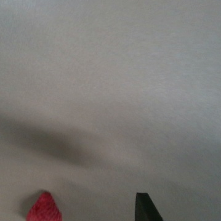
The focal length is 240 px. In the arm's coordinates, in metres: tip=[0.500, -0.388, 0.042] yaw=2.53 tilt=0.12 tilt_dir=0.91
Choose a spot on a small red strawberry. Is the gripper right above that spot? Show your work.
Small red strawberry: pixel (44, 215)
Where the gripper would land: (69, 174)
Error right in the picture ~ -0.022 m
Error up in the picture ~ -0.033 m
Picture right, in the arm's axes = (cos(yaw), sin(yaw)) = (cos(2.53), sin(2.53)) = (-0.819, 0.574)
Picture up, in the arm's axes = (-sin(yaw), cos(yaw)) = (-0.574, -0.819)
Move = error right * picture right + error up * picture up = -0.022 * (-0.819, 0.574) + (-0.033) * (-0.574, -0.819) = (0.037, 0.014) m
Target = tip + move = (0.500, -0.388) + (0.037, 0.014) = (0.537, -0.374) m
Length of the move = sqrt(0.037**2 + 0.014**2) = 0.040 m
Lined up (within 0.02 m)? 0.040 >= 0.02, so no
